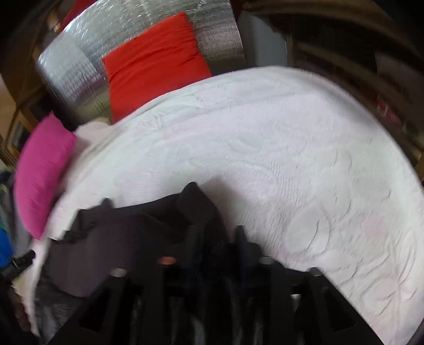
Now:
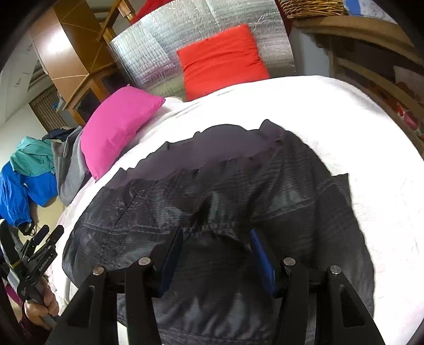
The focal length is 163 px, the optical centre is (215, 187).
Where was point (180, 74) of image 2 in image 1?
[109, 85]
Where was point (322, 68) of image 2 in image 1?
[278, 55]
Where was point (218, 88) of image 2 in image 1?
[146, 100]
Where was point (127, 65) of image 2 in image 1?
[54, 85]
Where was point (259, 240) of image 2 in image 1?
on the gripper
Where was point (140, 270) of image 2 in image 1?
on the gripper
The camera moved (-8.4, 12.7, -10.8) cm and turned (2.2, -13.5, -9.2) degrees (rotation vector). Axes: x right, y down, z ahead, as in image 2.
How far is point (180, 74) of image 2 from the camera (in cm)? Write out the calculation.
Same point in image 1: (109, 85)
Lens distortion: too large to triangulate
Depth by eye ≈ 78.4 cm
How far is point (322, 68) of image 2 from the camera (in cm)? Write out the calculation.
Same point in image 1: (278, 55)
Lens distortion: too large to triangulate
Depth by eye ≈ 58.7 cm
